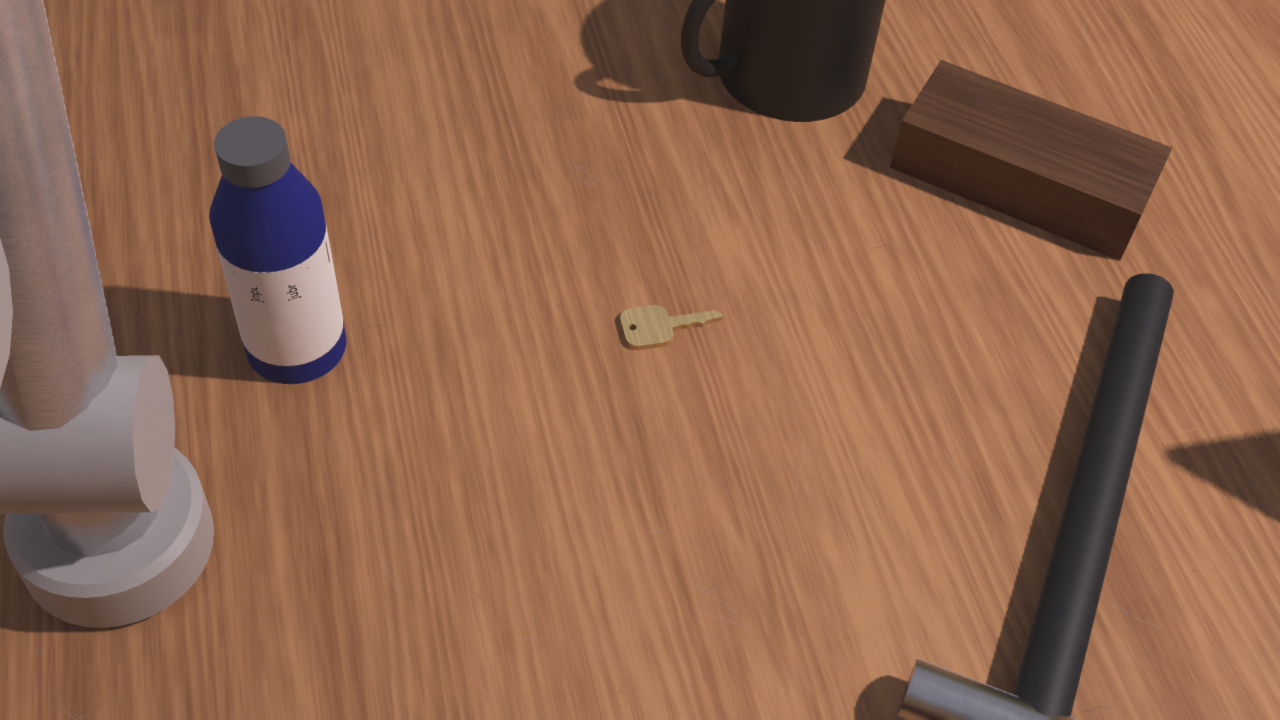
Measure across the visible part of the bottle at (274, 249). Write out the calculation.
True size ≈ 4.8 cm
Endpoints: (221, 263), (327, 236)
Size in the image = √((327 - 221)² + (263 - 236)²) = 109 px
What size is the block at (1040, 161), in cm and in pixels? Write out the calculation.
True size ≈ 13.5 cm
Endpoints: (910, 108), (1146, 204)
Size in the image = √((1146 - 910)² + (204 - 108)²) = 255 px
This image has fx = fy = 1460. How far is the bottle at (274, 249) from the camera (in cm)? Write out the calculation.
Distance from the camera = focal length × true size / size in the image = 1460 × 4.8 / 109 = 64.3 cm
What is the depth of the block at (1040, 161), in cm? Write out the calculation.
Distance from the camera = focal length × true size / size in the image = 1460 × 13.5 / 255 = 77.3 cm
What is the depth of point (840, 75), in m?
0.824
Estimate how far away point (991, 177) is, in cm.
79.5
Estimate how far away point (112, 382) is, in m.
0.563
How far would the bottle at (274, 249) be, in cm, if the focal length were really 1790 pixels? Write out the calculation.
Distance from the camera = focal length × true size / size in the image = 1790 × 4.8 / 109 = 78.8 cm
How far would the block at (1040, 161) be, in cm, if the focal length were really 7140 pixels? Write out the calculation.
Distance from the camera = focal length × true size / size in the image = 7140 × 13.5 / 255 = 378.0 cm
